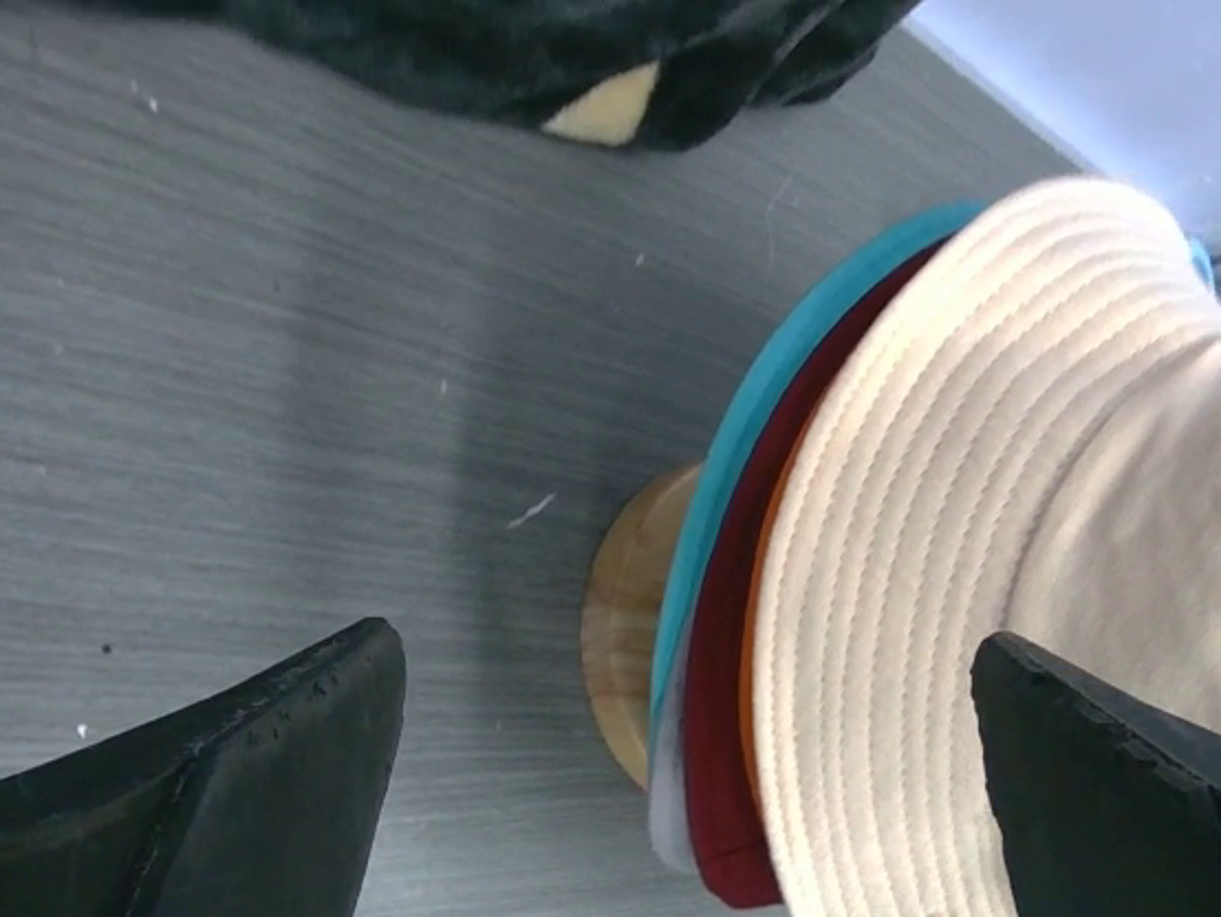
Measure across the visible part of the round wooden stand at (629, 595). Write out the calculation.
Real size ≈ 10.2 cm
Edges: (606, 743), (648, 484)
Size in pixels = √((648 - 606)² + (743 - 484)²) = 262 px
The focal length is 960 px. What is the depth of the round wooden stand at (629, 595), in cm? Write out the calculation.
Distance from the camera = focal length · real size / size in pixels = 960 · 10.2 / 262 = 37.4 cm
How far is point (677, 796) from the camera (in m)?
0.265
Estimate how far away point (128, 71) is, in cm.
28.3
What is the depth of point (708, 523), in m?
0.246
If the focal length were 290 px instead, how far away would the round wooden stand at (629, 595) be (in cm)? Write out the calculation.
Distance from the camera = focal length · real size / size in pixels = 290 · 10.2 / 262 = 11.3 cm
